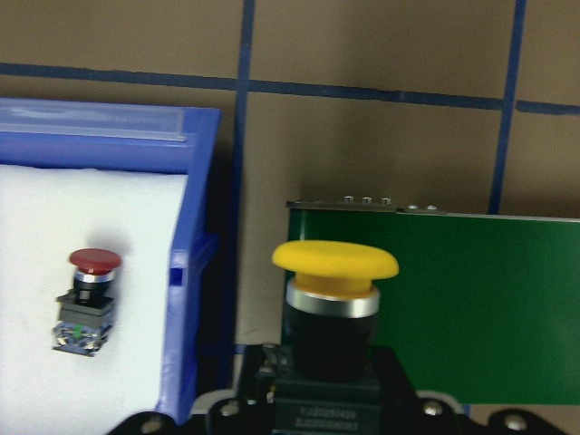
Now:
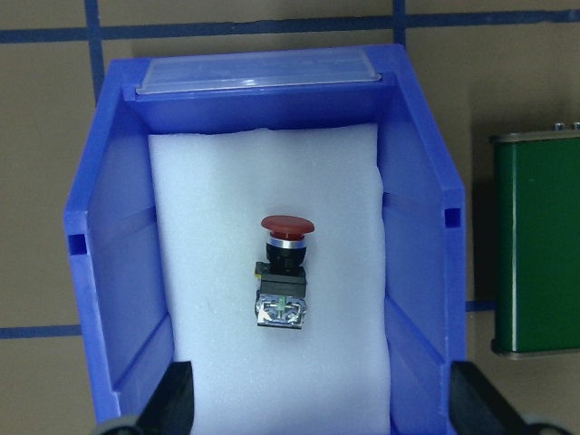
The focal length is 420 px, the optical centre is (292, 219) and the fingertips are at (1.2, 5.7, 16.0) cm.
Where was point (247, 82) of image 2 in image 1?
[73, 129]
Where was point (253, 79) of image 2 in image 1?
[79, 127]
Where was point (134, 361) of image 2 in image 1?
out of view
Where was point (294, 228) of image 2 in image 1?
[97, 264]
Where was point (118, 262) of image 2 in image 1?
out of view
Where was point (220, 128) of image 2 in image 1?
[53, 164]
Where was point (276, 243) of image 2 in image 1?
[78, 276]
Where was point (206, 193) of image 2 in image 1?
[31, 221]
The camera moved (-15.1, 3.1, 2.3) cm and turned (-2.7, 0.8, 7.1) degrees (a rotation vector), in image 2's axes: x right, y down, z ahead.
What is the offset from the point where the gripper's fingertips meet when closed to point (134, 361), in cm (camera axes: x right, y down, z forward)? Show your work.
Same point in image 1: out of view, so can't triangulate
Estimated depth ≈ 25.7 cm
Right of the camera = (x − centre x) × depth ÷ focal length = (134 − 292) × 25.7 ÷ 420 = -9.7 cm
Down from the camera = (y − centre y) × depth ÷ focal length = (361 − 219) × 25.7 ÷ 420 = 8.7 cm
Offset = (right, down, depth) − fingertips = (-9.7, 8.7, 25.7) − (1.2, 5.7, 16.0) = (-10.9, 3.0, 9.7) cm
Between the fingers? no
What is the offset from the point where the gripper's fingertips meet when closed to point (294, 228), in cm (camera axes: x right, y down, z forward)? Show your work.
Same point in image 1: (97, 264)
Lens distortion: small
Without the rotation = (97, 264) rotated by (2.7, -0.8, -7.1) degrees = (97, 268)
Disparity in x = 97 − 294 = -197 px
Pixels from centre = 97 − 292 = -195 px
Depth = (focal length × move right − pixels from centre × move ahead) ÷ disparity = (420 × (-15.1) − (-195) × 2.3) ÷ (-197) = (-6342 − (-448.5)) ÷ (-197) = -5893.5 ÷ (-197) = 29.9 cm
Right of the camera = (x − centre x) × depth ÷ focal length = (294 − 292) × 29.9 ÷ 420 = 0.1 cm
Down from the camera = (y − centre y) × depth ÷ focal length = (228 − 219) × 29.9 ÷ 420 = 0.6 cm
Offset = (right, down, depth) − fingertips = (0.1, 0.6, 29.9) − (1.2, 5.7, 16.0) = (-1.1, -5.1, 13.9) cm
Between the fingers? no
